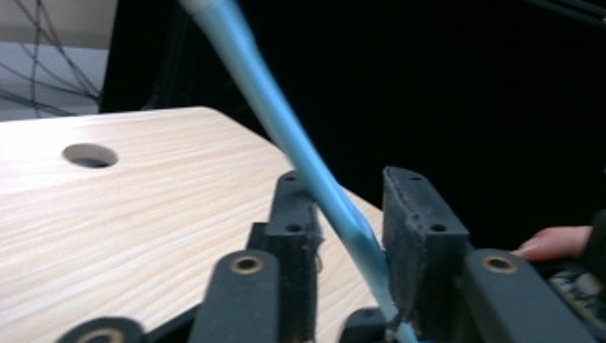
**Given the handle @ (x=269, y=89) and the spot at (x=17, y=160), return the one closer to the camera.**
the handle @ (x=269, y=89)

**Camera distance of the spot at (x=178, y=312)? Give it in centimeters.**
27.6 cm

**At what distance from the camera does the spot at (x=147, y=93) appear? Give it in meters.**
1.428 m

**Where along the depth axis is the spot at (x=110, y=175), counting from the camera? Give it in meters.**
0.387 m

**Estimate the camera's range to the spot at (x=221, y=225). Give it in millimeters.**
377 mm

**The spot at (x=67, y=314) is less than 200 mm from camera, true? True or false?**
false

